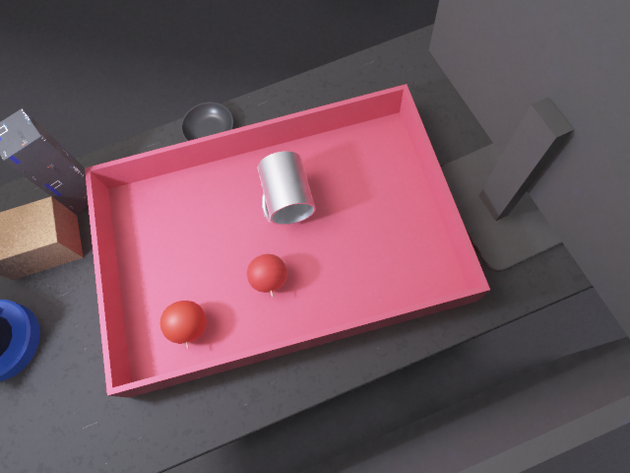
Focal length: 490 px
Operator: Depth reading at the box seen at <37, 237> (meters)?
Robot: about 0.82 m
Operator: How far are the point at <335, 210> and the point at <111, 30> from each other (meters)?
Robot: about 1.81 m
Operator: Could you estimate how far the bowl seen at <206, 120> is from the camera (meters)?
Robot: about 0.98 m
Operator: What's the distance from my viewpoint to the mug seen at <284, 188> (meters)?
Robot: about 0.80 m
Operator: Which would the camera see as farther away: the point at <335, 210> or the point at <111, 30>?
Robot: the point at <111, 30>
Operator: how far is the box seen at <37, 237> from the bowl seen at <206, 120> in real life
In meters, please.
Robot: about 0.38 m
